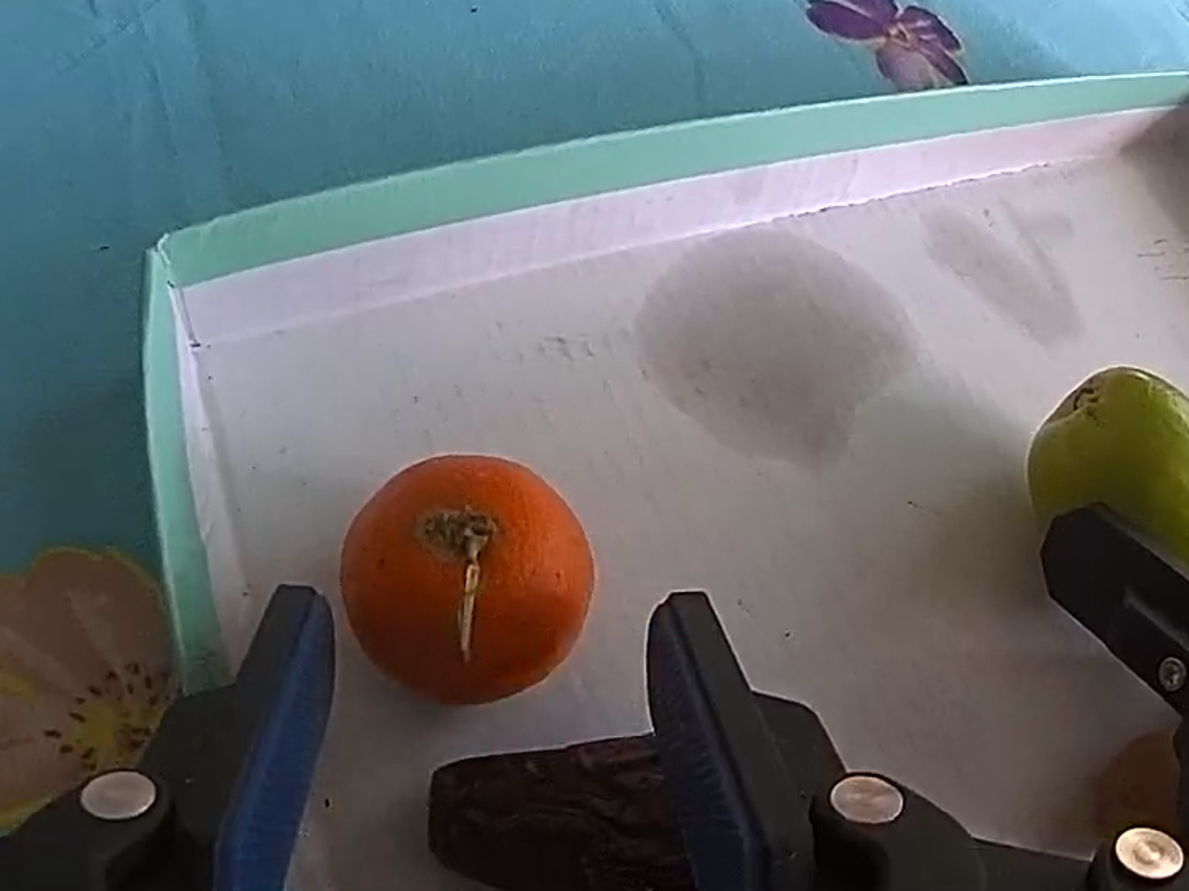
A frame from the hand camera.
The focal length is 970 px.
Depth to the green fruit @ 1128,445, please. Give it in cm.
Looking through the camera, the green fruit @ 1128,445 is about 14.4 cm away.
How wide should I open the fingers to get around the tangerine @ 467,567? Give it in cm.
To grasp the tangerine @ 467,567, the gripper must open about 3.5 cm.
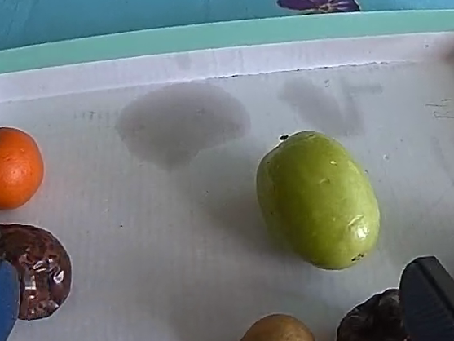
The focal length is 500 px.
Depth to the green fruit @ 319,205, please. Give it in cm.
Looking through the camera, the green fruit @ 319,205 is about 16.0 cm away.
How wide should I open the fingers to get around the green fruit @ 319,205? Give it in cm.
To grasp the green fruit @ 319,205, the gripper must open about 4.9 cm.
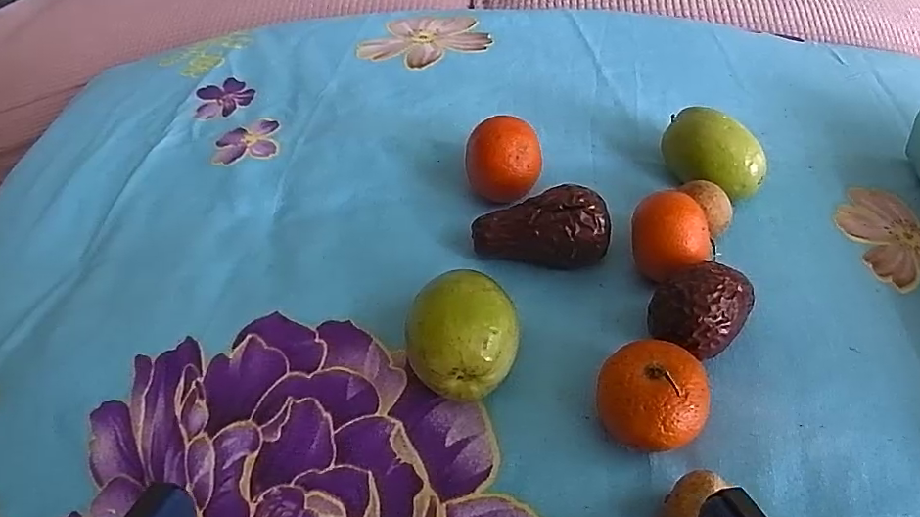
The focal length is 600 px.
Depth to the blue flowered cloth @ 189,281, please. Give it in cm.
Looking through the camera, the blue flowered cloth @ 189,281 is about 25.3 cm away.
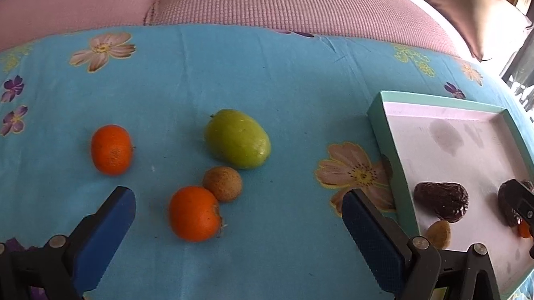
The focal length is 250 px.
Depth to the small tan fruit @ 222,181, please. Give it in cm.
Looking through the camera, the small tan fruit @ 222,181 is about 16.1 cm away.
